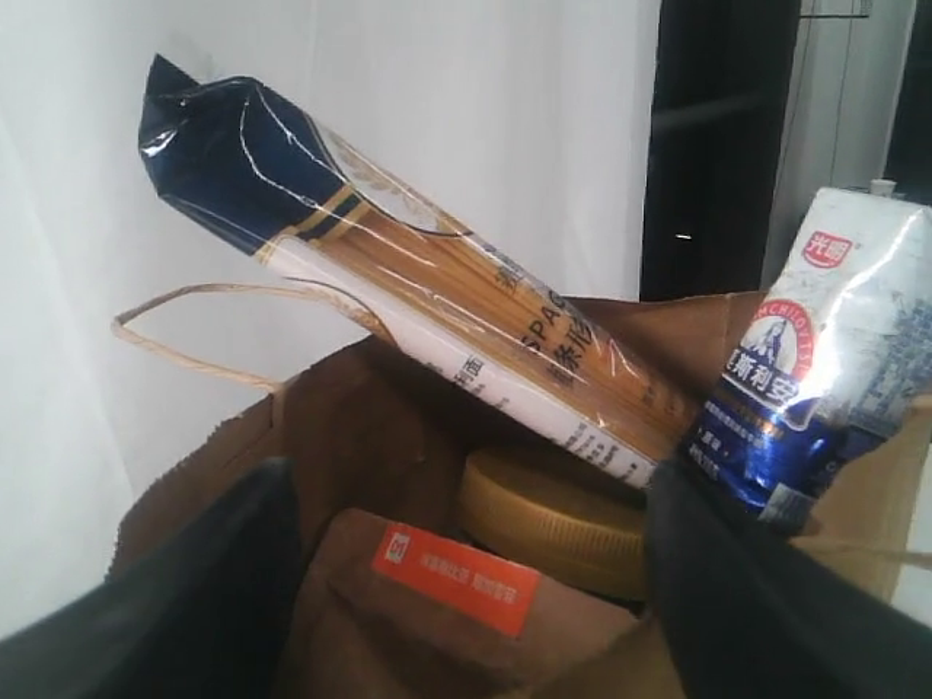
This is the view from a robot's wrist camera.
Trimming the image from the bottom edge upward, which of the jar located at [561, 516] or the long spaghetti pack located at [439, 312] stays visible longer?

the long spaghetti pack

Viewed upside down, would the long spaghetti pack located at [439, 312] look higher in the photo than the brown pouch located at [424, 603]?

no

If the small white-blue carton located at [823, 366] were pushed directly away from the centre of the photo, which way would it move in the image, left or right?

right

